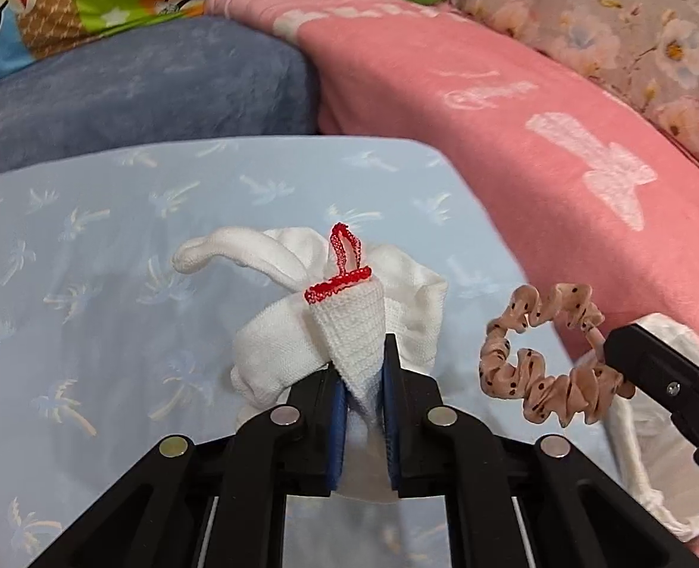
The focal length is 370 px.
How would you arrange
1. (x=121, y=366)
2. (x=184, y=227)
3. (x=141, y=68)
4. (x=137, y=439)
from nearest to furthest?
(x=137, y=439)
(x=121, y=366)
(x=184, y=227)
(x=141, y=68)

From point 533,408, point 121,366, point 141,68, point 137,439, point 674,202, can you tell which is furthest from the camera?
point 141,68

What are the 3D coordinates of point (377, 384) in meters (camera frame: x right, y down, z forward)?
(0.008, 0.029, 0.104)

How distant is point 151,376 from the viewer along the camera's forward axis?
213 mm

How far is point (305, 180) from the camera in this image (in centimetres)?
34.7

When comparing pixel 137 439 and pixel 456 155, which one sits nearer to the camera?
pixel 137 439

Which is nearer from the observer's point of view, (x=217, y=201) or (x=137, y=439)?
(x=137, y=439)

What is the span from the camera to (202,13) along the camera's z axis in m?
0.681

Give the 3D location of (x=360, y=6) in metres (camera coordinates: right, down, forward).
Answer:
(0.017, -0.626, 0.656)

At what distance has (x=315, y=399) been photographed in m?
0.090

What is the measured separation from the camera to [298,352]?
0.337ft

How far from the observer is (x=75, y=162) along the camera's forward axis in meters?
0.311

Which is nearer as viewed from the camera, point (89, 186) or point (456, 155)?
point (89, 186)

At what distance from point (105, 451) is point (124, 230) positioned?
0.608 feet

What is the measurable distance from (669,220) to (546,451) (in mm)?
558

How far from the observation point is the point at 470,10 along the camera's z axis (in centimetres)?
86.6

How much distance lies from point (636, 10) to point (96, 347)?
46.09 inches

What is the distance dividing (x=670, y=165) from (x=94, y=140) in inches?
40.87

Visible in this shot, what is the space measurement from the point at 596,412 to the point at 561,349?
0.178 m

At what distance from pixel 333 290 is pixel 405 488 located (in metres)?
0.052

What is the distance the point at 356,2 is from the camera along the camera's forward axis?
0.676 meters

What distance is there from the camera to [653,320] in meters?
0.292

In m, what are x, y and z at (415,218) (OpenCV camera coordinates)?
(0.063, -0.062, 0.342)
